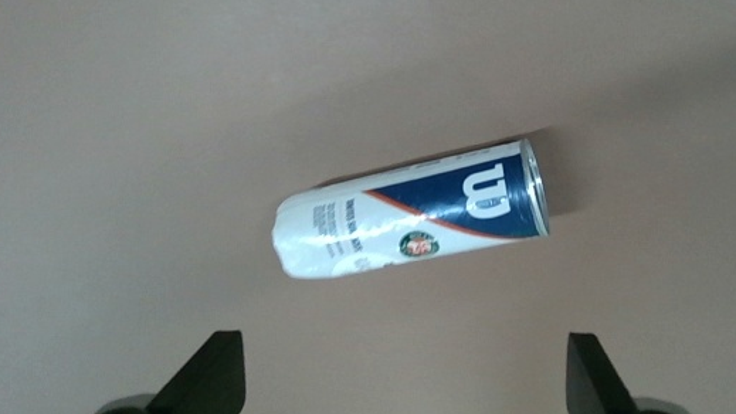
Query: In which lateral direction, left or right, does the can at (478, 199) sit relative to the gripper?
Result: Right
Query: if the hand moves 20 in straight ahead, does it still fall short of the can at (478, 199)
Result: No
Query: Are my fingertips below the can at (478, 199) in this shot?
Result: Yes
